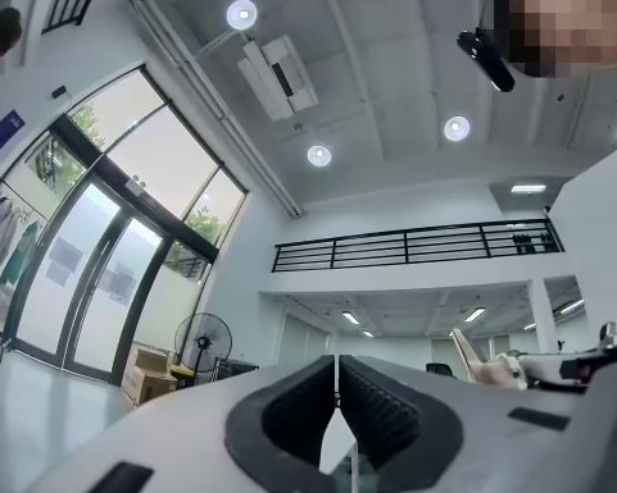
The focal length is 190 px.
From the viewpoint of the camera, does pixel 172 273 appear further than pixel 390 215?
No

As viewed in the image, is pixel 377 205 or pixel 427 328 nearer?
pixel 377 205

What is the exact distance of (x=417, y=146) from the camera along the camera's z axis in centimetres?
420.0

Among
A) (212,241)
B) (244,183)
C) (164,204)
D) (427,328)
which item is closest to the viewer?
(164,204)

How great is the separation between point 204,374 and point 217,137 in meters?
4.28

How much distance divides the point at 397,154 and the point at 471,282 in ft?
12.44

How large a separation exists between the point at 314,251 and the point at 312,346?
3691 mm

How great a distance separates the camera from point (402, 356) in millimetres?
5893

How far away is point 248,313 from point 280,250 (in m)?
1.71

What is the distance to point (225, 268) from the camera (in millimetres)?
3535

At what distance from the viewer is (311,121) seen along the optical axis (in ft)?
13.88

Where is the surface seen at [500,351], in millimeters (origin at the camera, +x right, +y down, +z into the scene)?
(6912, 3813, 4344)

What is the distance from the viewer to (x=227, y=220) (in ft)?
13.50

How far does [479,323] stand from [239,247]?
6914 millimetres

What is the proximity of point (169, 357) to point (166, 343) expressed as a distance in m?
0.25

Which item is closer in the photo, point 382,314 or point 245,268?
point 245,268

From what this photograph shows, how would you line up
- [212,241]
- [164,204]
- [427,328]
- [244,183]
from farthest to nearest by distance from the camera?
[427,328] → [244,183] → [212,241] → [164,204]

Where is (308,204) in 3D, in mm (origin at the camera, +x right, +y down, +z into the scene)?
(-9, -1132, 5087)

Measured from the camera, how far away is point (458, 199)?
130.58 inches

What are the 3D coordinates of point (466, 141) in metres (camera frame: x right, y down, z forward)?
(3.921, -2.795, 3.627)

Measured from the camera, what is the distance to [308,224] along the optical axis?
491.2 centimetres

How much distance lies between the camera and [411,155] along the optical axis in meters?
4.45

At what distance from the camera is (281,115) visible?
11.549ft
